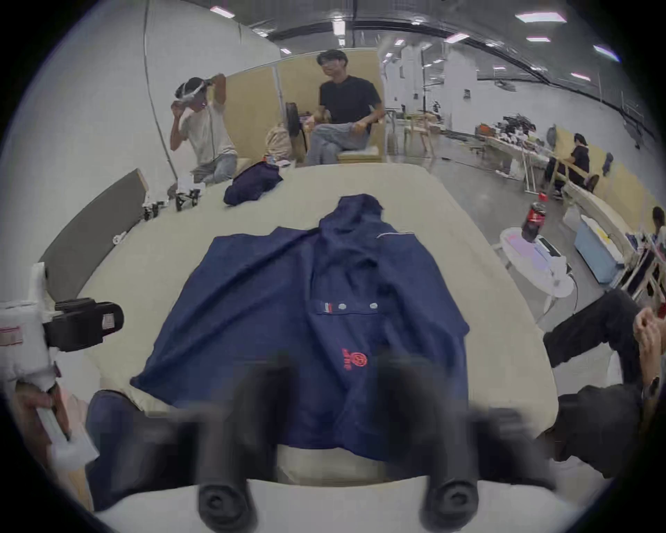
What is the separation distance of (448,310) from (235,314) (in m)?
0.376

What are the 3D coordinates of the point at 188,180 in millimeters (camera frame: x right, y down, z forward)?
(-807, -478, 838)

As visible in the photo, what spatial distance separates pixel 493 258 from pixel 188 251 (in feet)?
2.870

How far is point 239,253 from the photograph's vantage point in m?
0.455

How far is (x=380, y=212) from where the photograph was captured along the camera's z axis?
520 mm

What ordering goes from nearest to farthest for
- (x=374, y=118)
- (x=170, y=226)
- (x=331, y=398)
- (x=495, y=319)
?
(x=331, y=398)
(x=495, y=319)
(x=170, y=226)
(x=374, y=118)

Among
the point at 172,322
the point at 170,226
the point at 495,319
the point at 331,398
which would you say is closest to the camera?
the point at 331,398

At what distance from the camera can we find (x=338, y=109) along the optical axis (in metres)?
1.185

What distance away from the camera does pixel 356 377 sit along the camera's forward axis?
234 mm

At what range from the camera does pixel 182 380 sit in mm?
241

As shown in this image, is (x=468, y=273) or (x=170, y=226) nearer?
(x=468, y=273)

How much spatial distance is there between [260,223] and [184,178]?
2.457 feet

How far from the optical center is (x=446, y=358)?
23.4cm

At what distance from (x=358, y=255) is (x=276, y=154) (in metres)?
1.755

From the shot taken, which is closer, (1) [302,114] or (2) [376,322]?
(2) [376,322]

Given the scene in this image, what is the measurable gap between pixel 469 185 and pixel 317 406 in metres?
2.541

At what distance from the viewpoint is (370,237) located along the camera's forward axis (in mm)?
433

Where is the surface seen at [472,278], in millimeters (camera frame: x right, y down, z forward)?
(291, 24, 347)

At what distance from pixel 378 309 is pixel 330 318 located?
8.2 cm

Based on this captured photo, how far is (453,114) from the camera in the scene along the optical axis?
459.1 cm

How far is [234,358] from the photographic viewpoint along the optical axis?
0.274 m

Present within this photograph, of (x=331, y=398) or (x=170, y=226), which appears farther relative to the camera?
(x=170, y=226)

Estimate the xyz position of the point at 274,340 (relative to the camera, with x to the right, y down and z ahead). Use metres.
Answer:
(-0.095, 0.120, 0.296)
